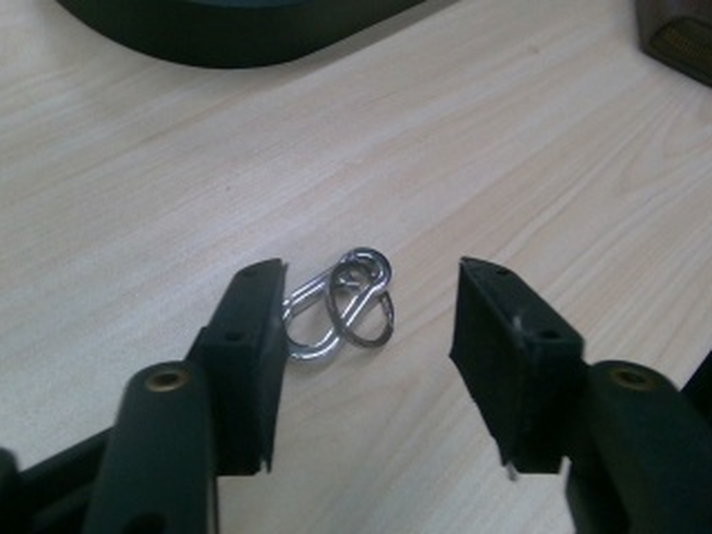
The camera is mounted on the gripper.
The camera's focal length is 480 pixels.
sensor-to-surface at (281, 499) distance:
13.9cm
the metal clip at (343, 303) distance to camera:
16.4cm
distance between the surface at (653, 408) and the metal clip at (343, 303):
10.8cm
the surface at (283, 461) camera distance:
14.2cm
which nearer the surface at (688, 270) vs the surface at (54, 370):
the surface at (54, 370)
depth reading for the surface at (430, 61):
22.1cm
